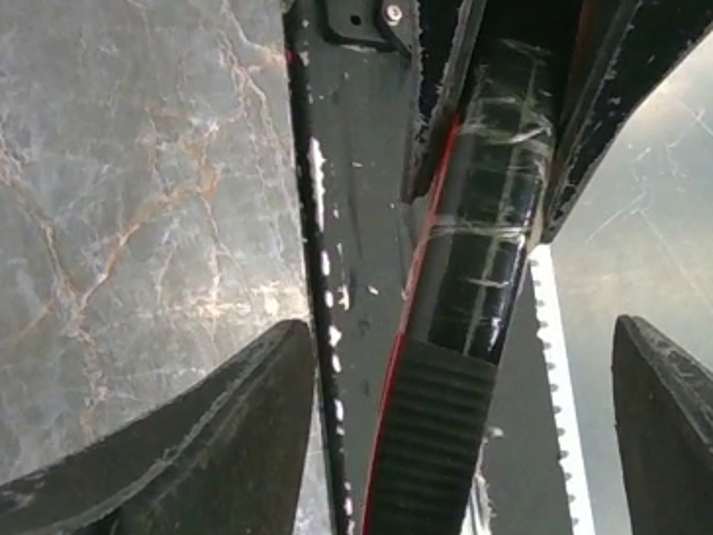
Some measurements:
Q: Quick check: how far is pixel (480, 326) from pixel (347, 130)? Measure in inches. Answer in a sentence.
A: The Euclidean distance from pixel (480, 326) to pixel (347, 130) measures 11.8 in.
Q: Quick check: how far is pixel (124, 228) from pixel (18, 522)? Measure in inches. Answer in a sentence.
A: The Euclidean distance from pixel (124, 228) to pixel (18, 522) measures 12.2 in.
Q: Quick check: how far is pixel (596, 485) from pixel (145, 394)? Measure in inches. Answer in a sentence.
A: The Euclidean distance from pixel (596, 485) to pixel (145, 394) measures 8.7 in.
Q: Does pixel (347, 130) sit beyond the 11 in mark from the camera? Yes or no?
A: yes
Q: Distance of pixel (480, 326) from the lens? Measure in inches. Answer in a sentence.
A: The scene depth at pixel (480, 326) is 5.2 in.
